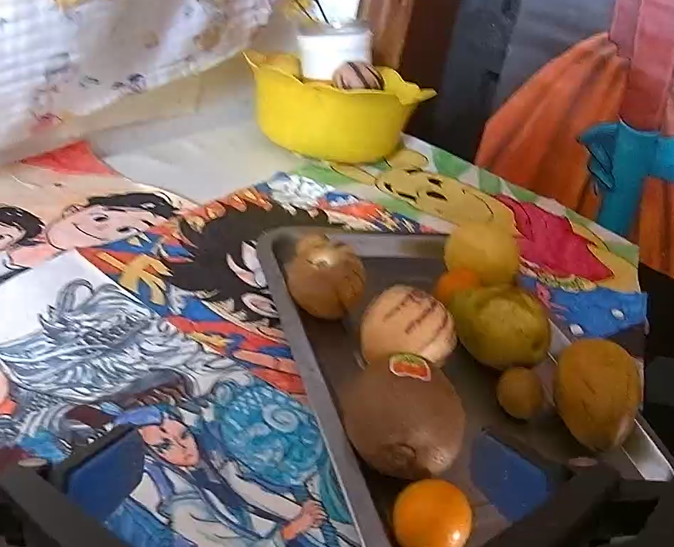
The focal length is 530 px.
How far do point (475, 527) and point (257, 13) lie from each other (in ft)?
1.840

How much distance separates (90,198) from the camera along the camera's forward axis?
0.409 m

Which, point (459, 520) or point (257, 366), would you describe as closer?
point (459, 520)

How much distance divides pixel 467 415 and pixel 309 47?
41.7 cm

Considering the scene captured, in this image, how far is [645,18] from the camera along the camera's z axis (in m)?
0.673

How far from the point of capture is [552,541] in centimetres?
6.6

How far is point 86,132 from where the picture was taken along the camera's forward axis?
1.474 ft

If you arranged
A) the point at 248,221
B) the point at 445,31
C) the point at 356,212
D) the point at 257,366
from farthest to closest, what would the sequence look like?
the point at 445,31 > the point at 356,212 > the point at 248,221 > the point at 257,366

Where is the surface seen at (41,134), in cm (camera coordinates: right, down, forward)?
(-25.3, -12.4, 39.9)

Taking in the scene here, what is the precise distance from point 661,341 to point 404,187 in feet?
2.082

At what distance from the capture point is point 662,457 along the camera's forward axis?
0.254 metres

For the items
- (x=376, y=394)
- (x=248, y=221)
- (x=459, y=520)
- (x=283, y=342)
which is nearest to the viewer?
(x=459, y=520)

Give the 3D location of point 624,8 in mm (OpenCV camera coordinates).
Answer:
(463, -427, 682)

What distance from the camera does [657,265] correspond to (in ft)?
2.666

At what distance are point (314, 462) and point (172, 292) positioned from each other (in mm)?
146

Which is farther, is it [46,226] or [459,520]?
[46,226]

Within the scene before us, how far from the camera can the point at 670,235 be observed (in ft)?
2.574

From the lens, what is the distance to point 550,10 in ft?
2.423

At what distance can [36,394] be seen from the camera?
0.721 feet

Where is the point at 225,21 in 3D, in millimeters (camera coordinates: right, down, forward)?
(-117, -274, 518)

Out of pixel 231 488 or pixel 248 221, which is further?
pixel 248 221

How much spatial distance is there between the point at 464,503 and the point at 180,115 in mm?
514

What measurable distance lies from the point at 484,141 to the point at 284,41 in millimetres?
409
